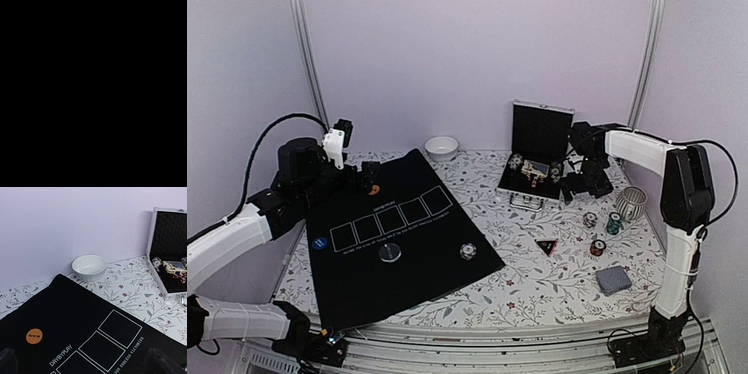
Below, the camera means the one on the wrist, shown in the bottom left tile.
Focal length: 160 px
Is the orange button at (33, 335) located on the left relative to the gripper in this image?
yes
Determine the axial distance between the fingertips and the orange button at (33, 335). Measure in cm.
23.7 centimetres
